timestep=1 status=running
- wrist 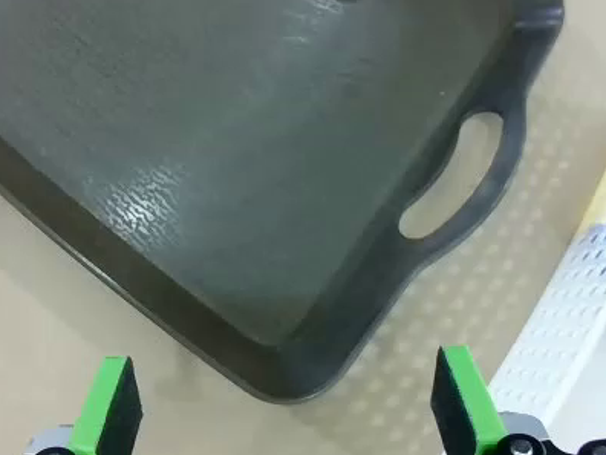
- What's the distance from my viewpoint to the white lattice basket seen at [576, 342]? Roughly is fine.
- 0.23 m
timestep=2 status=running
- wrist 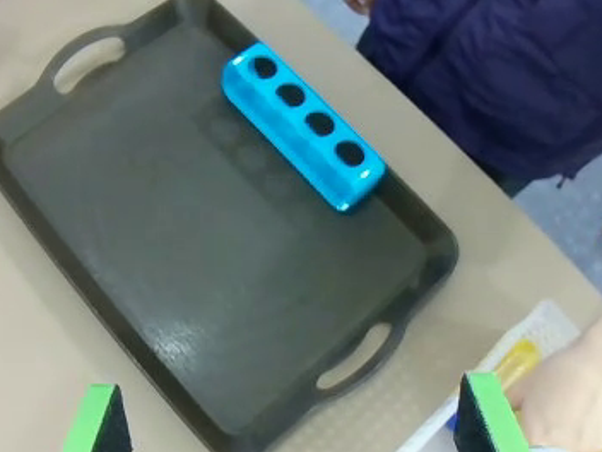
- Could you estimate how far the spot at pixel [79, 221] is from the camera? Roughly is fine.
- 0.54 m
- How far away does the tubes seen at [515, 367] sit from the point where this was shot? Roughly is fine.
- 0.48 m
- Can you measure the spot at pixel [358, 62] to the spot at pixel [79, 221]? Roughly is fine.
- 0.33 m
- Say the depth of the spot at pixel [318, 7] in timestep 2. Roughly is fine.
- 1.80 m
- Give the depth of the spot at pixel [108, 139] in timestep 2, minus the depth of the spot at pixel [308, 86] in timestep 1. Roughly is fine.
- 0.30 m
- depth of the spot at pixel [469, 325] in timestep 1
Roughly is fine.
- 0.28 m
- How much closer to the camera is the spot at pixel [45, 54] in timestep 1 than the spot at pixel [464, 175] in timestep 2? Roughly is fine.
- 0.36 m
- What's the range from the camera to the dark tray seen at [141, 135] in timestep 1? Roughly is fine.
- 0.25 m
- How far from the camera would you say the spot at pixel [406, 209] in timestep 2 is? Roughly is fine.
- 0.57 m
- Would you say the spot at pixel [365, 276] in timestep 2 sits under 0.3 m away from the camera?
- No
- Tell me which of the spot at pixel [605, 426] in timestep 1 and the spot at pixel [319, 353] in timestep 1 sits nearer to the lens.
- The spot at pixel [319, 353] in timestep 1
